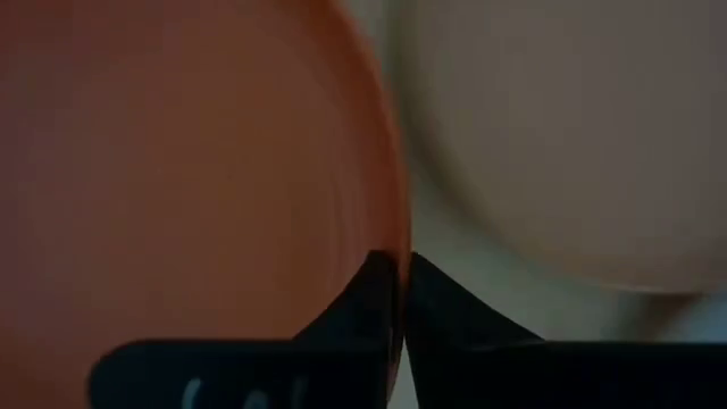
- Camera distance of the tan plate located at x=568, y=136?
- 139 mm
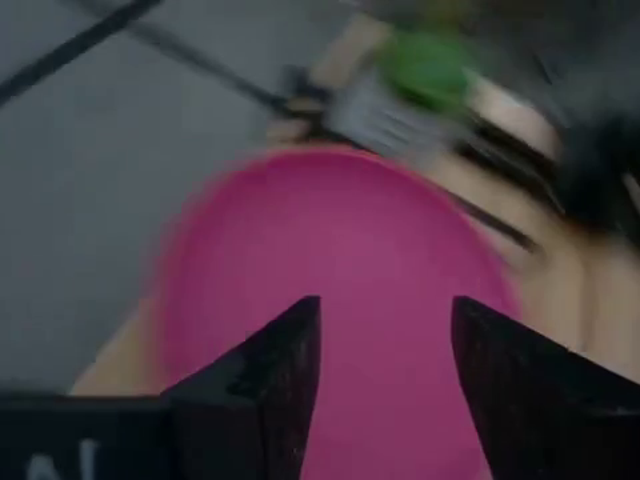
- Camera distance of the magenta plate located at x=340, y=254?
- 260 mm
